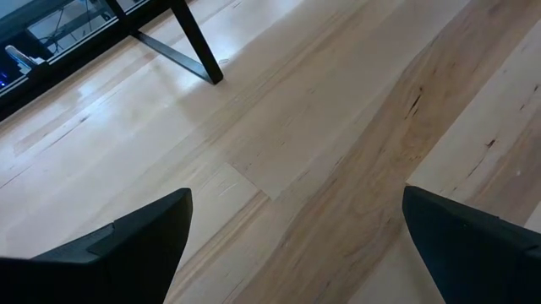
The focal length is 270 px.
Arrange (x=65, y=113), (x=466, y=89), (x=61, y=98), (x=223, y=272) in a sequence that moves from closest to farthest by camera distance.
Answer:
(x=223, y=272)
(x=466, y=89)
(x=65, y=113)
(x=61, y=98)

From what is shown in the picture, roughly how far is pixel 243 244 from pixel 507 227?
0.10 m

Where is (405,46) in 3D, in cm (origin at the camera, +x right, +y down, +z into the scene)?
(9.2, -7.5, 18.9)

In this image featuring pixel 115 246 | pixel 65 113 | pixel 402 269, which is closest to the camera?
pixel 115 246

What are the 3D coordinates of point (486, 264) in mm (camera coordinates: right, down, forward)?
(55, 28, 69)

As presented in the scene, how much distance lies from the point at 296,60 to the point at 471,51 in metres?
0.12

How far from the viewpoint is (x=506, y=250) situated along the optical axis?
63 millimetres

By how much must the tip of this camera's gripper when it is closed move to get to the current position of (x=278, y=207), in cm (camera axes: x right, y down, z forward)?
(-0.7, 0.9, 3.4)

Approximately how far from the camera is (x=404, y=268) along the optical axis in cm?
11.1

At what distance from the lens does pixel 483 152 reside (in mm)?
130

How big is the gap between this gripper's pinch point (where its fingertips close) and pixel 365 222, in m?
0.04

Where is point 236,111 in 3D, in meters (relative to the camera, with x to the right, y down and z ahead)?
(-0.026, -0.031, 0.199)

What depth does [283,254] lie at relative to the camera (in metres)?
0.13

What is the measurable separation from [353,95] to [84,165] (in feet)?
0.69

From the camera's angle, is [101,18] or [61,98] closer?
[61,98]

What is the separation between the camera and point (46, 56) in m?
0.33

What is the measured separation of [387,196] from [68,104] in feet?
1.04

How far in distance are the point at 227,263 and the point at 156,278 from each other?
5.7 centimetres

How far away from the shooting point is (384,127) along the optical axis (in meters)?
0.15

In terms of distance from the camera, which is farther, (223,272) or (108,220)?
(108,220)

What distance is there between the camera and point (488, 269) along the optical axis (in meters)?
0.07

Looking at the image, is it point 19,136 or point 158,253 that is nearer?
point 158,253

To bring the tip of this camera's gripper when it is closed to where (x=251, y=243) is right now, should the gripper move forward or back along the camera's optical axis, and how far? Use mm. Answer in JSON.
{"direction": "forward", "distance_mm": 27}

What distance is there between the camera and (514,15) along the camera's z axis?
0.578 ft

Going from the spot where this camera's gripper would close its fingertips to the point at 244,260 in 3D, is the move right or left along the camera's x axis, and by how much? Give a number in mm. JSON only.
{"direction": "left", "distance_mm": 23}

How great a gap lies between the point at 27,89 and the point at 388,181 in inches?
15.52

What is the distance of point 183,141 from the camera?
196 millimetres
